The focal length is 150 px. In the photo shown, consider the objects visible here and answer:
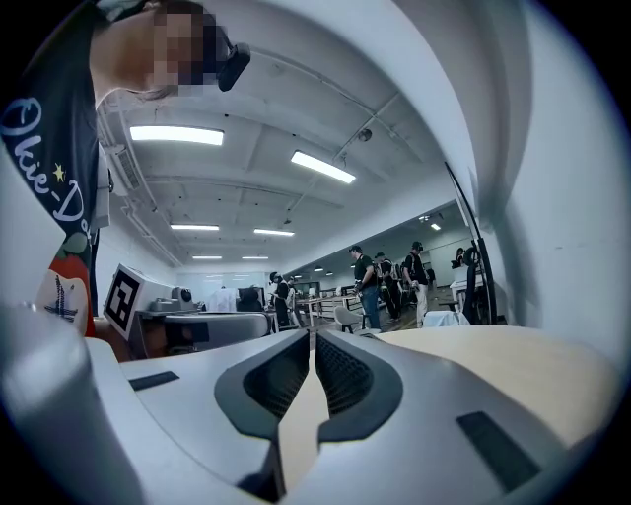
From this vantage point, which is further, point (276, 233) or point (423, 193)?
point (276, 233)

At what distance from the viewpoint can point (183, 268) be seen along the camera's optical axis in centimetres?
469.3

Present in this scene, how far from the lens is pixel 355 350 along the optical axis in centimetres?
8.2

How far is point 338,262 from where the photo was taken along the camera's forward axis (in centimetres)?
532.6

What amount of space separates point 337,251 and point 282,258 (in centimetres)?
211.9

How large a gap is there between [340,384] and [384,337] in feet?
2.453

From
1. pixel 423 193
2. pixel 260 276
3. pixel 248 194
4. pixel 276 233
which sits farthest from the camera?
pixel 260 276

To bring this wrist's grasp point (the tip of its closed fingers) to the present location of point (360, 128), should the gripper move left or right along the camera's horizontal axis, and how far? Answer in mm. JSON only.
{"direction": "right", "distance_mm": 648}

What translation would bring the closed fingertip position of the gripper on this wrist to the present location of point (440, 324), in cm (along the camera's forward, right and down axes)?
(84.0, 105.1, 51.7)

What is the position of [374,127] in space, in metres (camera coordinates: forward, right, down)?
(1.786, 0.929, -1.953)

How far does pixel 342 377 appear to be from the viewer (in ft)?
0.269

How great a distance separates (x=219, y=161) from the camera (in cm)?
217.8

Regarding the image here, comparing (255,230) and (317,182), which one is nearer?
(317,182)

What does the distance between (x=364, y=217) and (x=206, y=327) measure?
3.952 metres

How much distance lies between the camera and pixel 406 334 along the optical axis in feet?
2.050

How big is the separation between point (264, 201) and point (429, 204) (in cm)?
391.8

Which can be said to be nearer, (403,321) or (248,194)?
(403,321)

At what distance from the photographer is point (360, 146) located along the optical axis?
2153mm

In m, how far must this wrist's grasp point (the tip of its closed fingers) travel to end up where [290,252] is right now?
5.445

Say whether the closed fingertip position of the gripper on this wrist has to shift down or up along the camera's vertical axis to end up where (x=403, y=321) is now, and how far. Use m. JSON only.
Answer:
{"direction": "down", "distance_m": 1.415}

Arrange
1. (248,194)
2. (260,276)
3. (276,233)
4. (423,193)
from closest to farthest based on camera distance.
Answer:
(423,193)
(248,194)
(276,233)
(260,276)

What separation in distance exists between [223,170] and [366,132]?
2572 mm

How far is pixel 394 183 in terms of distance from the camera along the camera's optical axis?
2.909 metres

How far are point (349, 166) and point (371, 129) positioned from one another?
0.910 metres

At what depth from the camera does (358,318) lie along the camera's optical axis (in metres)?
1.846

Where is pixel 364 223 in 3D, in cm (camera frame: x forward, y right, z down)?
(366.8, 129.9, -80.8)

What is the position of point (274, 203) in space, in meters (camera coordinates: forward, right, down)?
(4.051, -1.111, -1.460)
